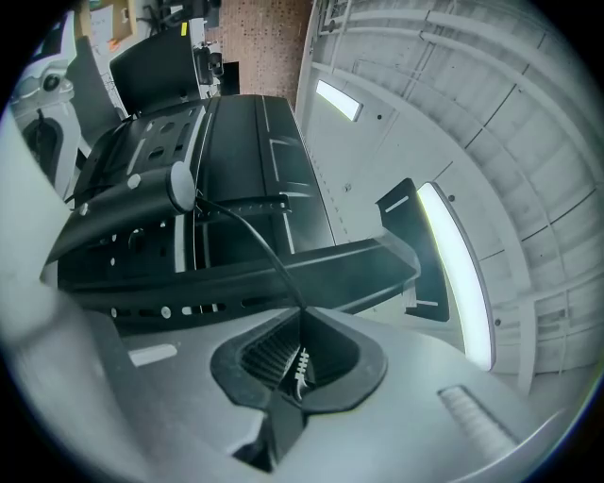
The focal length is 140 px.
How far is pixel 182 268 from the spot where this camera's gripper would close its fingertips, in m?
0.129

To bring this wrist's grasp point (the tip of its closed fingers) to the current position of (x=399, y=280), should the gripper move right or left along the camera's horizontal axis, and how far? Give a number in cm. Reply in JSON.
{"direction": "right", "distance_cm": 12.4}

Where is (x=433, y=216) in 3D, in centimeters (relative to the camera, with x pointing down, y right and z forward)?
(-13.1, 75.1, 65.9)

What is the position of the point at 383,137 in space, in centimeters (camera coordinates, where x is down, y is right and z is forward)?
(-109.1, 84.5, 122.2)

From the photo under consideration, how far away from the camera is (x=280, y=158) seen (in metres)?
0.308

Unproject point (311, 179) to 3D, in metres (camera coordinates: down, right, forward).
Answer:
(-0.143, 0.017, 0.329)

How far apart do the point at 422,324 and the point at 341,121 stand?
2.881 m

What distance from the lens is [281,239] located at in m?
0.254

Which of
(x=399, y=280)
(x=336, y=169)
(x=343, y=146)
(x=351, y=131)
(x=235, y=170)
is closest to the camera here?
(x=399, y=280)

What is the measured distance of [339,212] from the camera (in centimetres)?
249.8

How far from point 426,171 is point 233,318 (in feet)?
4.941

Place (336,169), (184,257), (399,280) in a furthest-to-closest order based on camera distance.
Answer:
(336,169) → (399,280) → (184,257)

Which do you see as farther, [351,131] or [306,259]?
[351,131]

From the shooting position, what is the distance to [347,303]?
0.141 meters

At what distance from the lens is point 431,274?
0.185 meters

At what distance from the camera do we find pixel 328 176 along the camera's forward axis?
8.414 feet

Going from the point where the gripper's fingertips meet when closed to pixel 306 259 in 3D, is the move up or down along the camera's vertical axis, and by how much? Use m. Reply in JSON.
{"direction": "up", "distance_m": 0.031}

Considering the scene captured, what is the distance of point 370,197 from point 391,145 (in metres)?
0.669

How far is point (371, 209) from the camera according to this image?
1.718 meters

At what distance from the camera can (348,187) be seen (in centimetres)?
207.4

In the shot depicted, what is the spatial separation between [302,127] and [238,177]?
3.671 metres

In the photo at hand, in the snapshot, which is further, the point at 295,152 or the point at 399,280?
the point at 295,152

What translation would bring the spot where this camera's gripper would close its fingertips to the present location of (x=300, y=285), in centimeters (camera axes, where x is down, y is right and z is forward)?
(-0.7, 0.3, 3.1)

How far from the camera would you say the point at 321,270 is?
146 mm

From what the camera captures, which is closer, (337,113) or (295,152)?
(295,152)

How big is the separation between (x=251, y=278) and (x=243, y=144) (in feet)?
1.029

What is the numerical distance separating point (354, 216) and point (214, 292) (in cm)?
219.7
